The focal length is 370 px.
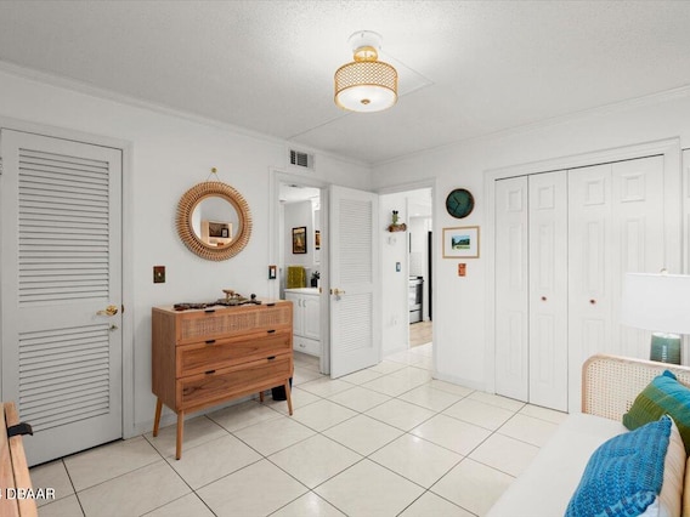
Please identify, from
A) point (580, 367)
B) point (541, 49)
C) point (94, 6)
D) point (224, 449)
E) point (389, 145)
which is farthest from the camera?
point (389, 145)

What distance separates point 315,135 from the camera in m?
3.69

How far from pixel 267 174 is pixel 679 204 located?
3.37 meters

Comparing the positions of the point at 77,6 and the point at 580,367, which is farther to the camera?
the point at 580,367

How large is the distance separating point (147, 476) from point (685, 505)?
8.56 feet

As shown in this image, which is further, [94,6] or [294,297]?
[294,297]

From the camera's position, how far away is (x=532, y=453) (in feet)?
8.41

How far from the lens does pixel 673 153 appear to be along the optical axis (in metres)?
2.73

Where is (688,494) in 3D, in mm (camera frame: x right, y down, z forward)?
(941, 648, 1023)

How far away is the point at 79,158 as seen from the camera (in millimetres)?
2607

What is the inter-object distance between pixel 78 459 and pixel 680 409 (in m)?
3.39

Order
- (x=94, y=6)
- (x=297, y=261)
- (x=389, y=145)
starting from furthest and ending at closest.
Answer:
(x=297, y=261)
(x=389, y=145)
(x=94, y=6)

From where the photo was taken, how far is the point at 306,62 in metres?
2.29

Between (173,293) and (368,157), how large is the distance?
8.76 ft

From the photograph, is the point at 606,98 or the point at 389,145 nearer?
the point at 606,98

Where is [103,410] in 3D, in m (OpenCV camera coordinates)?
(-1.75, 1.11, 2.71)

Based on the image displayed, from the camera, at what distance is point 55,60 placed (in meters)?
2.27

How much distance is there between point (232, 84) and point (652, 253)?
3.34 meters

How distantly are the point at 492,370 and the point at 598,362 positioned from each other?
5.38 ft

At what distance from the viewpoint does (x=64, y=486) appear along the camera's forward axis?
2.21 m

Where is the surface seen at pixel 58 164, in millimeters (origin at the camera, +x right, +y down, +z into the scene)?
(-1941, -639, 2529)

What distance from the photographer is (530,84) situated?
260cm

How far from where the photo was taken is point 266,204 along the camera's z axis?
3.67m
